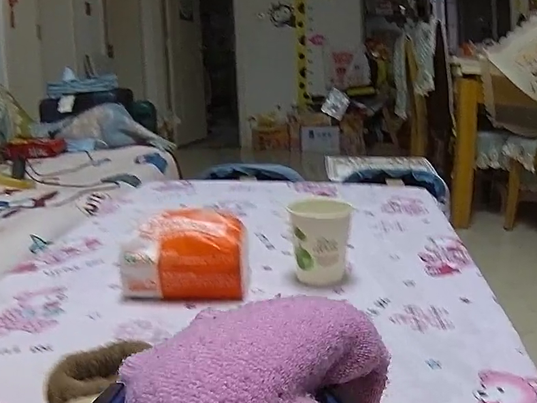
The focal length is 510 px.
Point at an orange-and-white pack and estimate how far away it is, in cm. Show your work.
Position in the image: (184, 254)
Edges: (120, 254), (247, 254)
Apparent span = 247 - 120 = 127 px
Real span ≈ 9.5 cm
Distance from the camera = focal length * real span / apparent span = 510 * 9.5 / 127 = 38.1 cm
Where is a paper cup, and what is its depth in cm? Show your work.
Position in the image: (317, 248)
Edges: (292, 238), (347, 245)
Apparent span = sqrt((347 - 292)^2 + (245 - 238)^2) = 55 px
Real span ≈ 4.4 cm
Distance from the camera = focal length * real span / apparent span = 510 * 4.4 / 55 = 40.8 cm
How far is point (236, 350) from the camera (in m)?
0.110
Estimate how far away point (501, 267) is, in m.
1.556
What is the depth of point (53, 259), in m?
0.510
